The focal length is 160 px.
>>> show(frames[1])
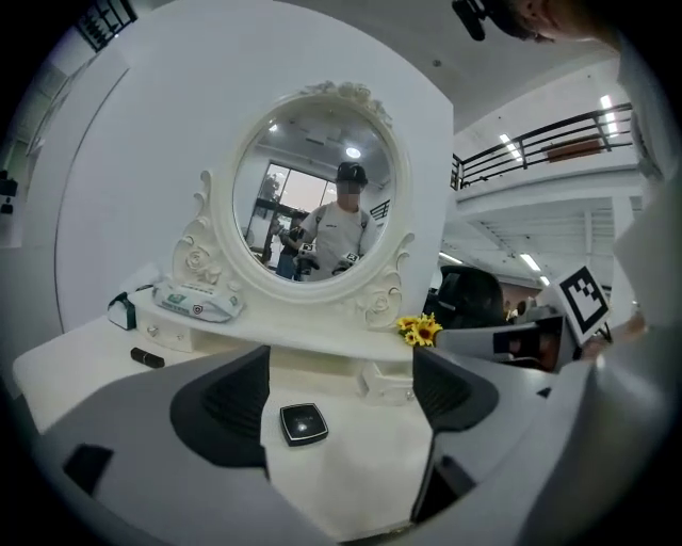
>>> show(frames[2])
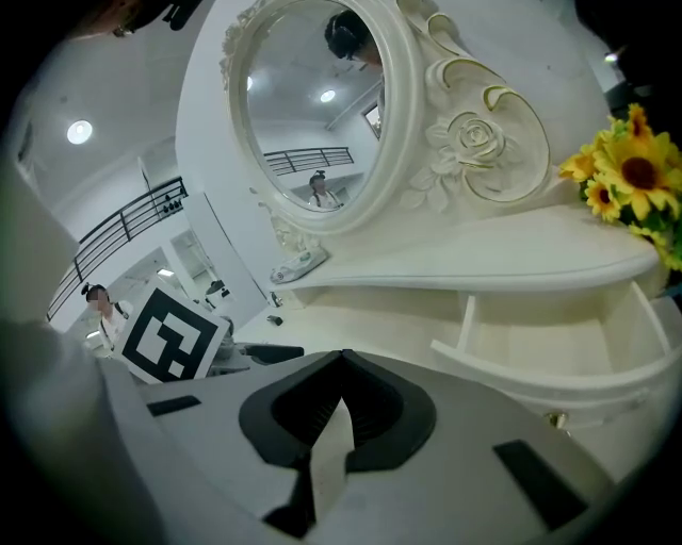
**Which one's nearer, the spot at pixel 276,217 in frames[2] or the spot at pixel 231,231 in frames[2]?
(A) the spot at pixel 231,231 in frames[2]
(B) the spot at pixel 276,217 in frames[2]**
B

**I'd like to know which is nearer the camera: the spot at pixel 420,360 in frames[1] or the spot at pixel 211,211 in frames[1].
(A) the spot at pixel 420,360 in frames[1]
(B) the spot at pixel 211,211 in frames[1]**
A

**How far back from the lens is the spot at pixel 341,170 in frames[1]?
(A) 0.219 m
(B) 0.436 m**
B

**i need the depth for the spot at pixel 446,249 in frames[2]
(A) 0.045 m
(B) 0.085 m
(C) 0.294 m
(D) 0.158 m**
D

